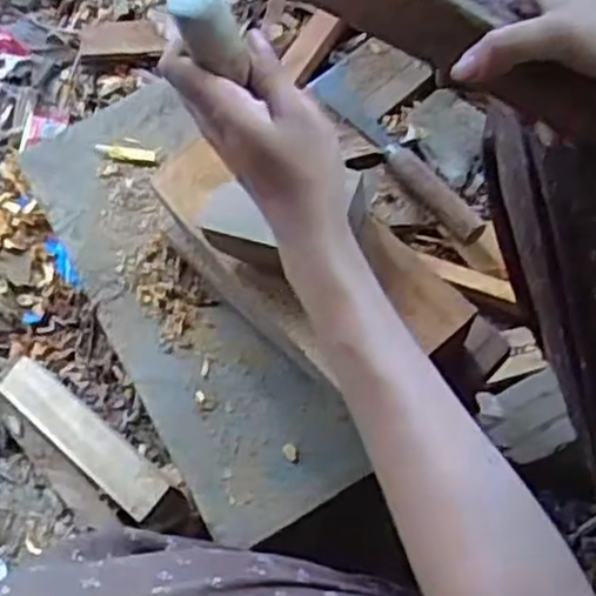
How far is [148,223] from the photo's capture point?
79.1 centimetres

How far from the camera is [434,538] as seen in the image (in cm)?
41.0

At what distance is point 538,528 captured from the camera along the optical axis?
40.4cm

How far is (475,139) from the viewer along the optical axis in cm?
94.4

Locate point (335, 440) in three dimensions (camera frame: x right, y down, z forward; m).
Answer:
(0.031, 0.115, 0.692)

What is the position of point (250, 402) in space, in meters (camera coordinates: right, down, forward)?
(-0.040, 0.087, 0.709)

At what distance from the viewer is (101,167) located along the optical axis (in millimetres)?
828

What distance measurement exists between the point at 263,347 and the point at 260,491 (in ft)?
0.40

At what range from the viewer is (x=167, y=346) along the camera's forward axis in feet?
2.42

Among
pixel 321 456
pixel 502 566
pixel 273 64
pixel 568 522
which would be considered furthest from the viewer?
pixel 568 522

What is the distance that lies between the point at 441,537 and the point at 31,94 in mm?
819

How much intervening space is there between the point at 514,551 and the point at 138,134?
0.58 meters

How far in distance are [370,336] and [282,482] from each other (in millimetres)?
283

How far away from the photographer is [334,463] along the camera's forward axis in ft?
2.25

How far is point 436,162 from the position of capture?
0.93 meters

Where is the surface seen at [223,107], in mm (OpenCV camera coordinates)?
(-38, -99, 430)

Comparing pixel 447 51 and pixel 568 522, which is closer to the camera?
pixel 447 51

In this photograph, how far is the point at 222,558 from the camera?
0.38 m

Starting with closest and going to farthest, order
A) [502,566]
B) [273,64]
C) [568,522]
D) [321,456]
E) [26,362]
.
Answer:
[502,566] → [273,64] → [321,456] → [568,522] → [26,362]

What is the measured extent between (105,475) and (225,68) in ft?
1.50

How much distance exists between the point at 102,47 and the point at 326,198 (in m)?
0.74

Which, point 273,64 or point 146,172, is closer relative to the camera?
point 273,64

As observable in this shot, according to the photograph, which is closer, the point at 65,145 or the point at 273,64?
the point at 273,64
